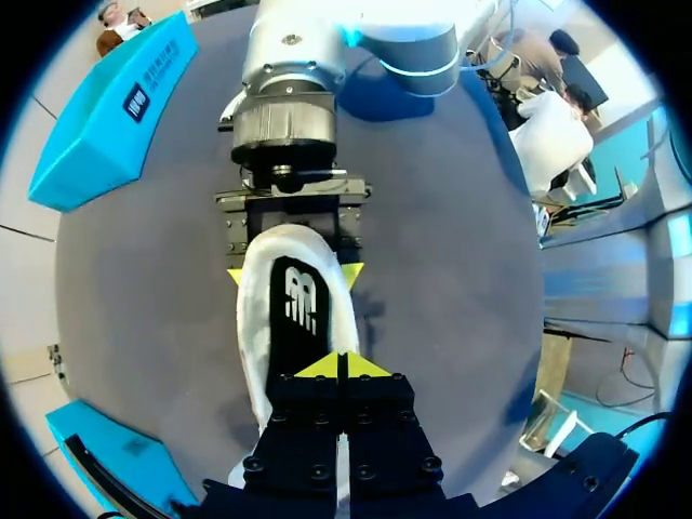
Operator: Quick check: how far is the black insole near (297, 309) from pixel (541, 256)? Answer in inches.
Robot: roughly 15.6 inches
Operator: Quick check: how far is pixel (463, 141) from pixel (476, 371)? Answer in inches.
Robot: roughly 13.5 inches
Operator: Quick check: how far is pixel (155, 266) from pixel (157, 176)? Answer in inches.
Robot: roughly 5.1 inches
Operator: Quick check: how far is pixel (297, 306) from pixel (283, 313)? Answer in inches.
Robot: roughly 0.6 inches
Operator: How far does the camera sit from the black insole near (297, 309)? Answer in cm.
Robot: roughly 19.9 centimeters
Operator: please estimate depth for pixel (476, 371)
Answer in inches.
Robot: roughly 9.9 inches
